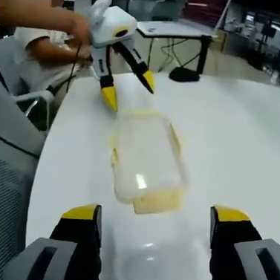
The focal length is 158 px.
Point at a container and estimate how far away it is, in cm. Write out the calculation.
Pixel: (143, 162)
Endpoints: (111, 164), (182, 157)
Size in the image = sqrt((182 - 111)**2 + (164 - 157)**2) = 71 px
True size ~ 11.3 cm
Distance from the camera = focal length * true size / size in the image = 158 * 11.3 / 71 = 25.1 cm
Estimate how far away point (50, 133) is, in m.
0.270
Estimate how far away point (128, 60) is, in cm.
27.6
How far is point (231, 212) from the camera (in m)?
0.089
